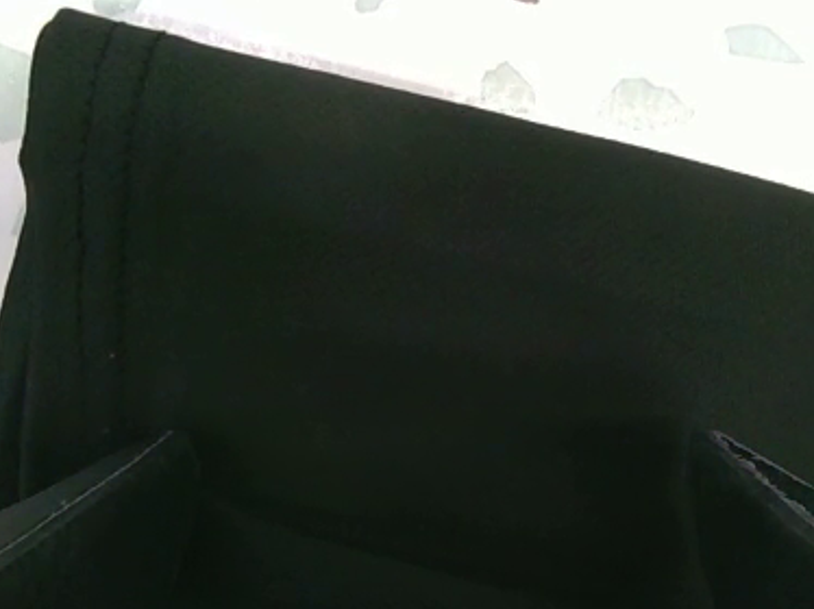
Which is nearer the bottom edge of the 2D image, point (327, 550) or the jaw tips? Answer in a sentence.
Point (327, 550) is closer to the bottom edge than the jaw tips.
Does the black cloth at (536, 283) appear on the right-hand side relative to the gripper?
yes
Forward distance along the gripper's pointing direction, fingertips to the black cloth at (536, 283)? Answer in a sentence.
In the pointing direction, the distance still to close between the jaws and the black cloth at (536, 283) is 1.2 in.
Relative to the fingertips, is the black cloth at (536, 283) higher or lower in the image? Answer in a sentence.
The black cloth at (536, 283) is higher in the image.
